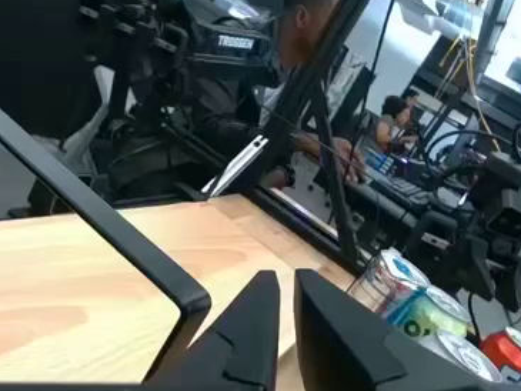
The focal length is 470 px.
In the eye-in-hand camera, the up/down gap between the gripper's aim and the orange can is 0.232 m down.
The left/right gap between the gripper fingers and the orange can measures 0.248 m to the right.
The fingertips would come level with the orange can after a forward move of 0.272 m.
